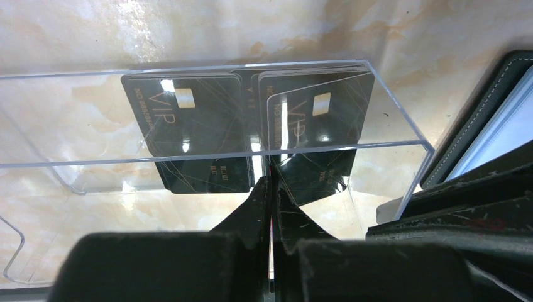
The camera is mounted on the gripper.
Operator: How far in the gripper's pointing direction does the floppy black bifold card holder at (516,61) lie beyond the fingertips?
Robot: About 35 mm.
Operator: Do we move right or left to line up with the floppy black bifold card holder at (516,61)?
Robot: Right.
